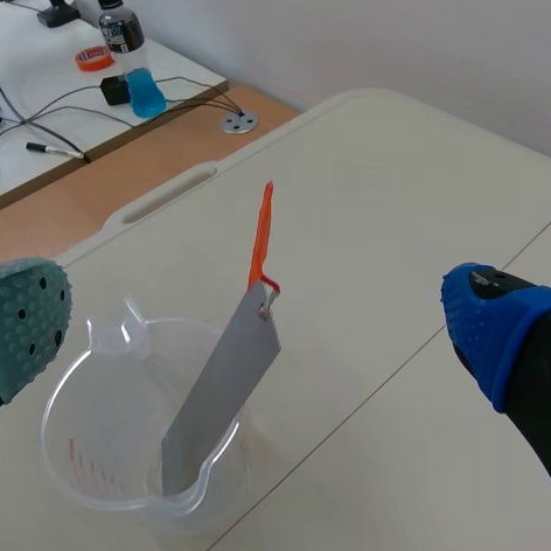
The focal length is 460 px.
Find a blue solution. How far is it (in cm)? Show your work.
Location: (147, 100)
Edges: (131, 99), (156, 87)
Span in pixels = sqrt((156 - 131)**2 + (99 - 87)**2) = 28 px
True span ~ 5.6 cm
Distance = focal length * true span / span in pixels = 460 * 5.6 / 28 = 92.0 cm
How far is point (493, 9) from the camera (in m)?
0.515
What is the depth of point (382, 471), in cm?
26.2
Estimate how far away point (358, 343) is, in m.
0.315
